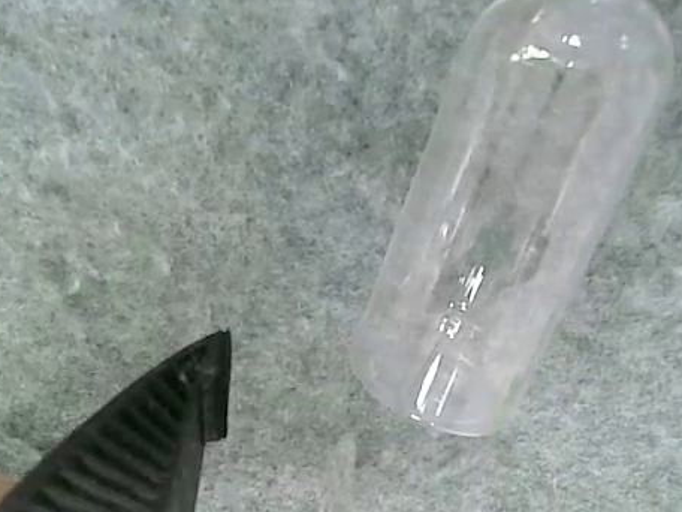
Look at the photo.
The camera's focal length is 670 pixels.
- Please report the distance between the lens and the spot at pixel (175, 283). Give it in centimeters. Tell me briefly.
- 17.8 cm or so.
- farther from camera: the spot at pixel (578, 264) or the spot at pixel (129, 120)? Tell me briefly.
- That would be the spot at pixel (578, 264).
- Is the spot at pixel (479, 56) less than 20 cm out from the lens? (yes/no)
- yes
- Would the spot at pixel (259, 259) be more than 30 cm from the camera in this shot? (yes/no)
- no
- What distance is there between the spot at pixel (175, 283) and the spot at pixel (2, 18), in centimeters? Tell me briefly.
- My estimate is 7.6 cm.
- At what distance from the camera does the spot at pixel (488, 132) appear, in centimeters? Tell me briefly.
- Maybe 17.1 cm.
- Depth to the spot at pixel (2, 18), please. Give it in centimeters. Tell me briefly.
- 15.1 cm.
